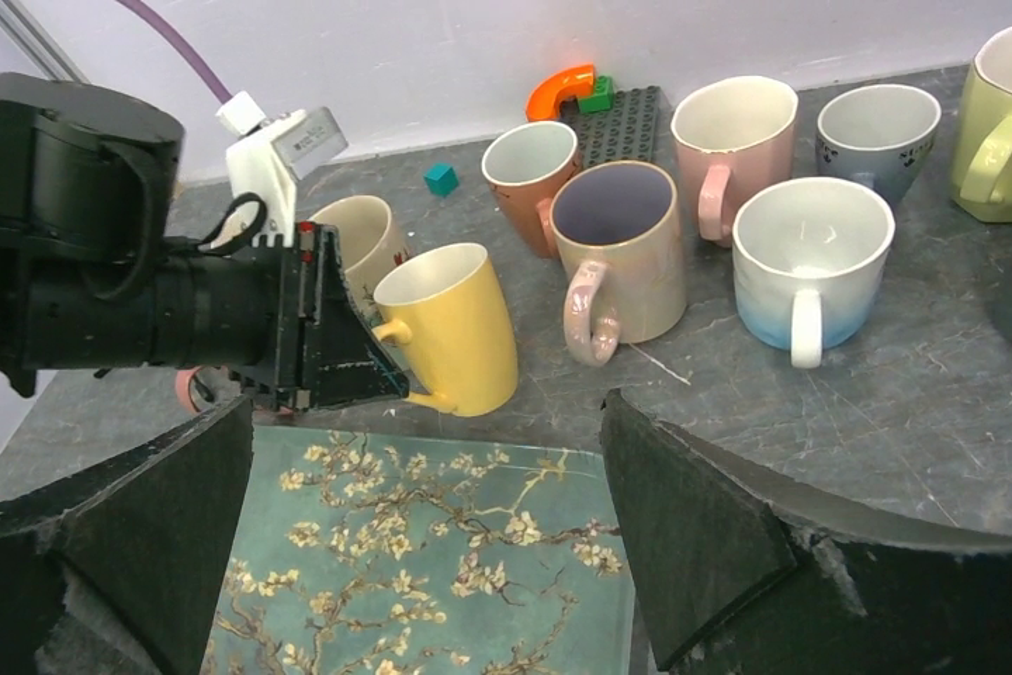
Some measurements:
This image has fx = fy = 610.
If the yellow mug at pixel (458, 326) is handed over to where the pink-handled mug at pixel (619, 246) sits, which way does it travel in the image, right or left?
right
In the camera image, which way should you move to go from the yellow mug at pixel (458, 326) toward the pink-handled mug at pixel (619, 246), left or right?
right
